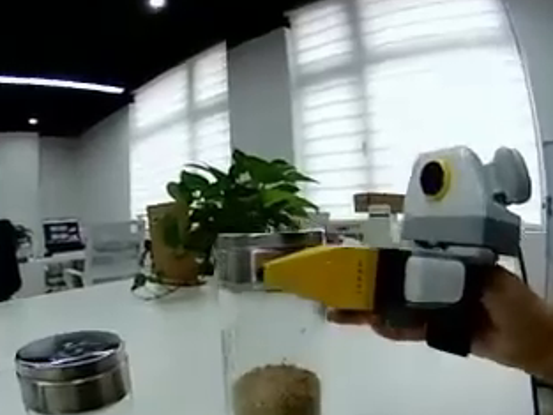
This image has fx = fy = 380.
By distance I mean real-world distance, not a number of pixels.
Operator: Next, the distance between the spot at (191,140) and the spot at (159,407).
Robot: 3.51 metres
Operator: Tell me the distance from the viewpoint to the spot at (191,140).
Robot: 3.63 metres
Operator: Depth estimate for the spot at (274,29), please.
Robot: 2.96 metres
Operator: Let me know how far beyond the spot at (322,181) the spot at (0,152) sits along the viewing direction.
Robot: 1.38 metres
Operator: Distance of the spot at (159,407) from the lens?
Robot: 0.31 metres
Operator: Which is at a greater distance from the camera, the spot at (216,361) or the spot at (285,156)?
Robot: The spot at (285,156)
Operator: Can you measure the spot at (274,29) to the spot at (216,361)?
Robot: 3.06 metres
